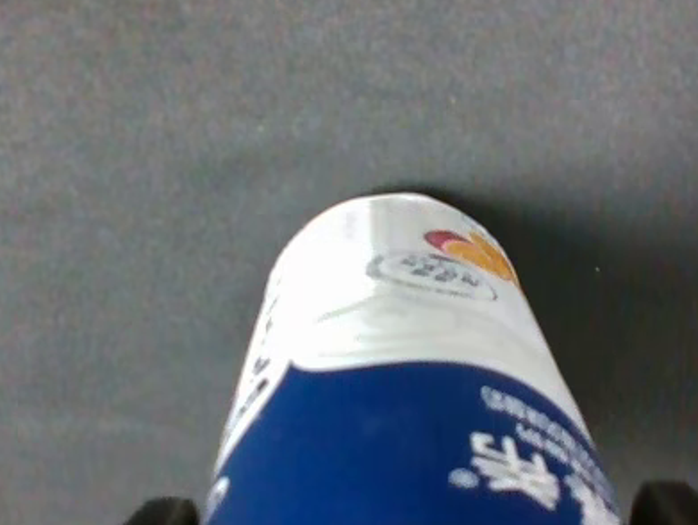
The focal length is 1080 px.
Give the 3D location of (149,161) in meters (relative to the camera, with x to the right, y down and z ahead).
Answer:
(-0.041, -0.021, 0.225)

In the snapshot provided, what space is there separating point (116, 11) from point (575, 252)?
0.106m

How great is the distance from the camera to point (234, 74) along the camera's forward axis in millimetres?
220

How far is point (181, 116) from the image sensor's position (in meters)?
0.222

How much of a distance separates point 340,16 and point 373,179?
33 mm

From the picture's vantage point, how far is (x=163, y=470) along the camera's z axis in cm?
24.1

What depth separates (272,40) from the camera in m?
0.219

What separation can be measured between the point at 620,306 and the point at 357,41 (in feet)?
0.258

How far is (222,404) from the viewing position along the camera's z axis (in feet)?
0.778

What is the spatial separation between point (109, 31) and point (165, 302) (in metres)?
0.057

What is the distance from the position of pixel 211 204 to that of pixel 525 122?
0.067 m

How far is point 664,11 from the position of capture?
8.58 inches

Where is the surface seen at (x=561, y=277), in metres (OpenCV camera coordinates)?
(0.045, 0.003, 0.231)

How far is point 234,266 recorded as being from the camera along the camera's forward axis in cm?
23.0

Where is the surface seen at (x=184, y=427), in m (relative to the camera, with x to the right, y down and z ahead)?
(-0.036, 0.036, 0.238)

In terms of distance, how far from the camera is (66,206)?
8.92 inches

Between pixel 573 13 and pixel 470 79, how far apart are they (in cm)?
2.4

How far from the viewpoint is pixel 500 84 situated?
0.221 metres
